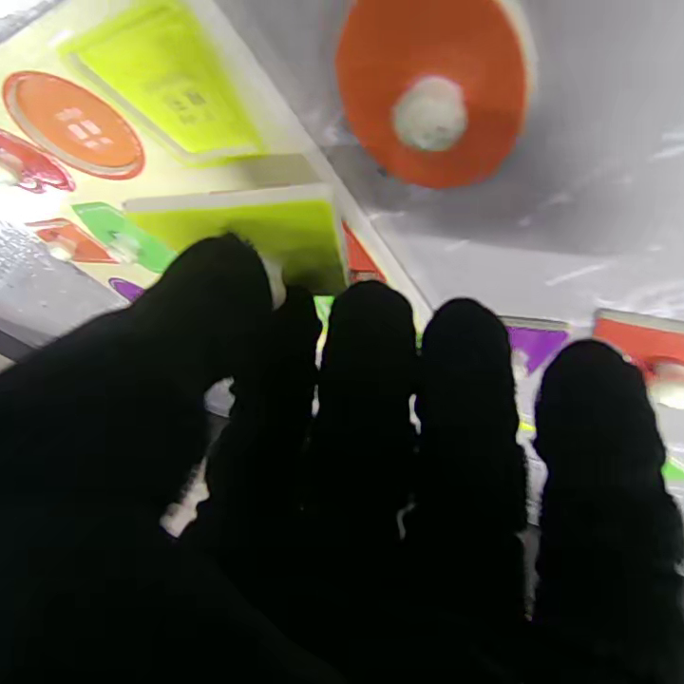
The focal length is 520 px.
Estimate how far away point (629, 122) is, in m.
0.092
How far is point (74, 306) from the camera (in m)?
0.415
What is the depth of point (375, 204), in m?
0.143
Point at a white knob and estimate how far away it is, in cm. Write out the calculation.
Location: (431, 91)
Edges: (429, 75), (429, 151)
Apparent size = 151 − 75 = 76 px
Physical size ≈ 1.4 cm
Distance from the camera = focal length × physical size / apparent size = 520 × 1.4 / 76 = 9.6 cm
